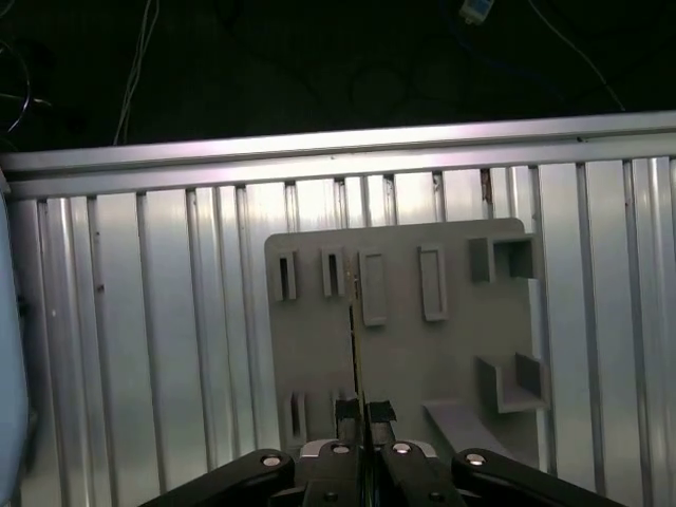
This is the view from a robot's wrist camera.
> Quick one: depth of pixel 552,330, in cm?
Approximately 34.1 cm
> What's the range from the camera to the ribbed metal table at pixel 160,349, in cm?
Approximately 33.5 cm
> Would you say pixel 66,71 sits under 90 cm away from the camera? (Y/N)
N
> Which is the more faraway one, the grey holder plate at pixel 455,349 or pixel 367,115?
Pixel 367,115
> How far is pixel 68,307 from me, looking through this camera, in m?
Approximately 0.333 m
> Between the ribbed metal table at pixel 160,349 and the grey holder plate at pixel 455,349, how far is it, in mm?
Approximately 237 mm
